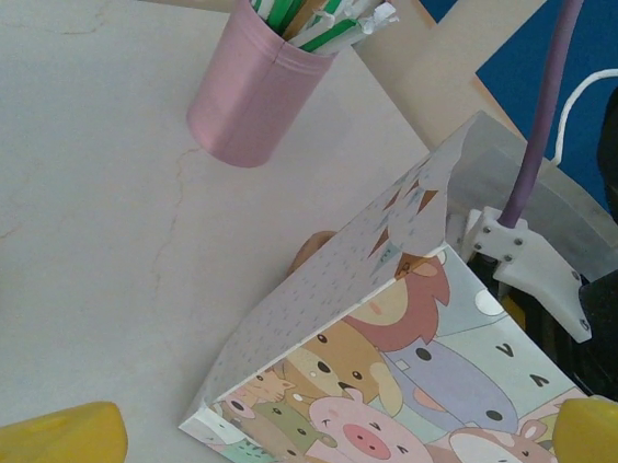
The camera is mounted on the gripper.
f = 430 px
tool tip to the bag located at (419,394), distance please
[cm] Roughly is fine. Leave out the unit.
9
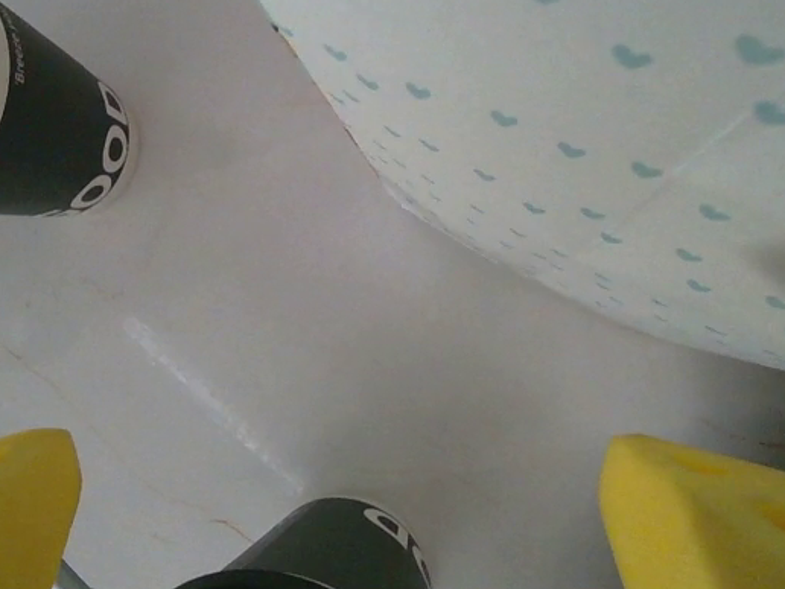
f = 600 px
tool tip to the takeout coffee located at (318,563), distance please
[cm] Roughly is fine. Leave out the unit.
8
